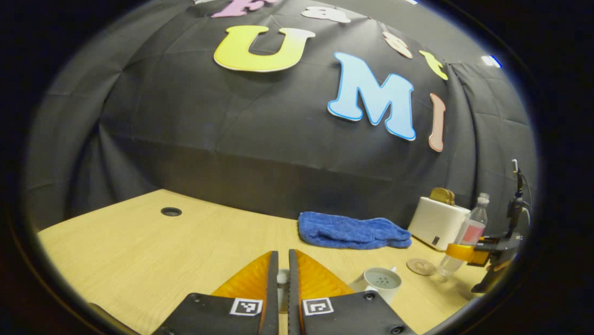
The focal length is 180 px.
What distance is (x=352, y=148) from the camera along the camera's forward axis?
0.559 meters

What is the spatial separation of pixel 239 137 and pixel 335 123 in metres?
0.315

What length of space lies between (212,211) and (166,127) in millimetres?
369

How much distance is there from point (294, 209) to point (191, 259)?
0.384 m

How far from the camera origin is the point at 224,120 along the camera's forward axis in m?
0.496

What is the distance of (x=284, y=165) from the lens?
1.753 ft

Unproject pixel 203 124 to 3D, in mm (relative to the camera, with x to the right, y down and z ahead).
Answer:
(-297, -164, 483)

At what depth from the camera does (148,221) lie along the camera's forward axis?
26.2 cm

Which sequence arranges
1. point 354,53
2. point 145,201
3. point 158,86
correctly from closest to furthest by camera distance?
point 145,201, point 158,86, point 354,53

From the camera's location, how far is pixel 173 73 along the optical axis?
43.2 cm

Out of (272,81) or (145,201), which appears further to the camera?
(272,81)

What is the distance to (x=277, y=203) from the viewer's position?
54.5 centimetres

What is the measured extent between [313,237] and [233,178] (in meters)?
0.316

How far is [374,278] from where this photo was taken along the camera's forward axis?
0.191 meters

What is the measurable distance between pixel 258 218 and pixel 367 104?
58.2cm

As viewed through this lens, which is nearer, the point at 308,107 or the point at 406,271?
the point at 406,271

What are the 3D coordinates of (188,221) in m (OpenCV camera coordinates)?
(-0.266, 0.149, 0.342)

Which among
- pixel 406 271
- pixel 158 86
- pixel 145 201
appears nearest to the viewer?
pixel 406 271

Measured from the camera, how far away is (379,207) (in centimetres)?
59.0

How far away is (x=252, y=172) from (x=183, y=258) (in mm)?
360

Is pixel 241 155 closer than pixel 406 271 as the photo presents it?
No

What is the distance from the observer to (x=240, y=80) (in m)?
0.493

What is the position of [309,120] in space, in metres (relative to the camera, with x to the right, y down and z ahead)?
(0.044, -0.172, 0.537)
